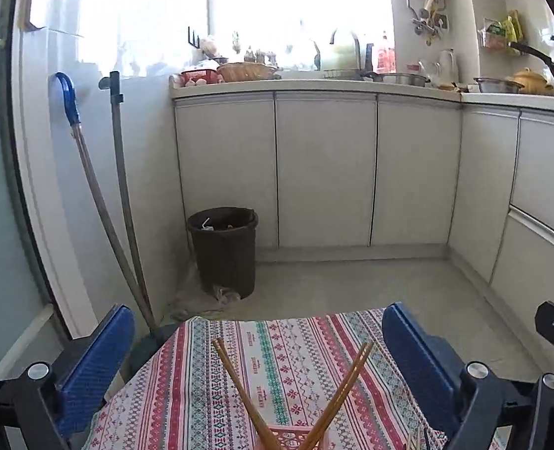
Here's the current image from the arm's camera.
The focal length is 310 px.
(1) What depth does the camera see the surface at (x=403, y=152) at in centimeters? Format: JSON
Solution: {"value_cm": 116.2}
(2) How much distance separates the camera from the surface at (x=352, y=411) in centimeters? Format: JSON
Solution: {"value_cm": 39.4}
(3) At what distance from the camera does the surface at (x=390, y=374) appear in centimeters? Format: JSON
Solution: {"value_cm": 44.9}
